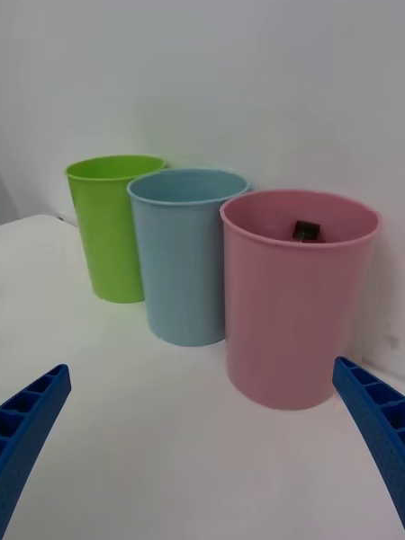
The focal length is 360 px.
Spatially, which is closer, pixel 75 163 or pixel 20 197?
pixel 75 163

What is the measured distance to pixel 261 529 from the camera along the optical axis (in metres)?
0.308

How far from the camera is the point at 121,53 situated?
0.583 metres

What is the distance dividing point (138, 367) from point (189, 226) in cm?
21.0

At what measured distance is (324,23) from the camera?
371 millimetres

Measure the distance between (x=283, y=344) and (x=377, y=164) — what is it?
0.730ft

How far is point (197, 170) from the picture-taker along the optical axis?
1.780 ft

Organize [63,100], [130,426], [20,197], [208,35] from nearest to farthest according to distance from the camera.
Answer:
1. [130,426]
2. [208,35]
3. [63,100]
4. [20,197]

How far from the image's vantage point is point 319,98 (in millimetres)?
402

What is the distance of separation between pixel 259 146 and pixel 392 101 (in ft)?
0.549

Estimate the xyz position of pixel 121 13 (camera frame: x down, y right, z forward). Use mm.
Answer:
(-407, -128, 552)

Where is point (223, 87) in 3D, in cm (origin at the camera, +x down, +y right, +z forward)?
(-25.0, 2.9, 48.1)

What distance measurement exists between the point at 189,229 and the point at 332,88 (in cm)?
22.3

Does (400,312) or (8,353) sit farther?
(8,353)

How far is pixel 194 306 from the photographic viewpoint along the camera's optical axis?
48.4cm

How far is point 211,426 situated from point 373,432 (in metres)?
0.322

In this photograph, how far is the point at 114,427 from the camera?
40.3cm

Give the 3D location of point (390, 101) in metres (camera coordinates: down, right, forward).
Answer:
(-0.172, 0.191, 0.358)

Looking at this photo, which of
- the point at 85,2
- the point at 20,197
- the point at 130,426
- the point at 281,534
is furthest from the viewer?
the point at 20,197

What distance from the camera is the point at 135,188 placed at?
1.611 ft

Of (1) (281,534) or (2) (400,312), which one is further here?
(2) (400,312)

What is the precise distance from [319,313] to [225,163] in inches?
11.07

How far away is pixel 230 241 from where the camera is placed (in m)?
0.360
